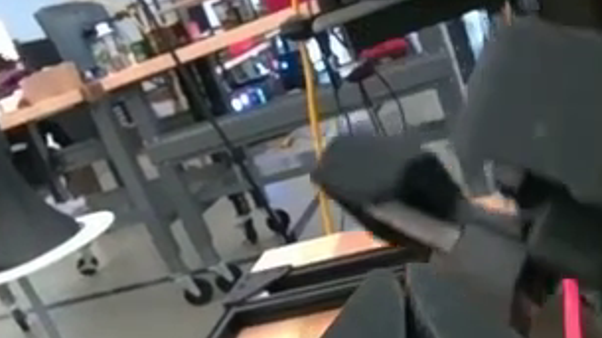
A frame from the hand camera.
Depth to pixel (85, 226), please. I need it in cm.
The camera sees pixel (85, 226) at a depth of 182 centimeters.
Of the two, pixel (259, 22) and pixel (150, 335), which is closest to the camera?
In the depth comparison of pixel (259, 22) and pixel (150, 335), the closer one is pixel (259, 22).
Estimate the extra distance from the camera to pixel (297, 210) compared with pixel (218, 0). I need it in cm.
Measured from the camera, pixel (297, 210) sits behind pixel (218, 0) by 76 centimeters.
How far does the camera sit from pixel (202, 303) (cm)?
The depth of pixel (202, 303) is 268 centimeters.
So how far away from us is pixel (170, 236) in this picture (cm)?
The camera depth at pixel (170, 236) is 267 centimeters.
